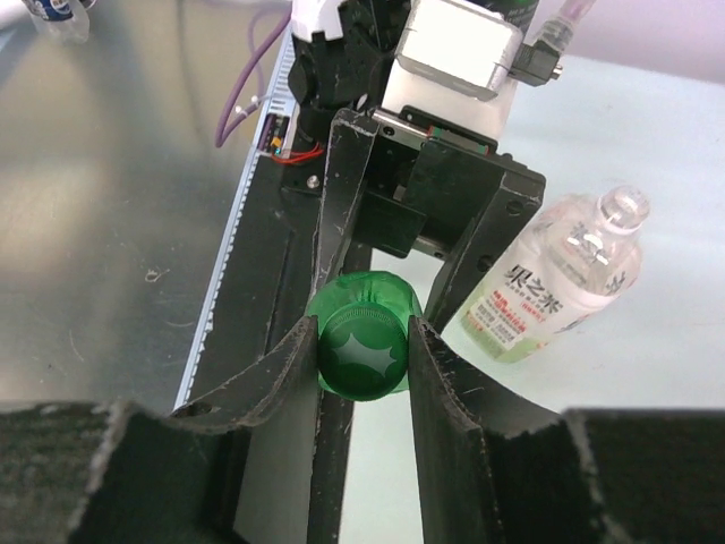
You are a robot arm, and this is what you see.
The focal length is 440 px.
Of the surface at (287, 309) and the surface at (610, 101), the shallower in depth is the surface at (287, 309).
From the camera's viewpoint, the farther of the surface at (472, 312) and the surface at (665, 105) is the surface at (665, 105).
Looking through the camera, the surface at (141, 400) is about 39.6 cm away.
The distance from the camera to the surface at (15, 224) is 45.5 cm.
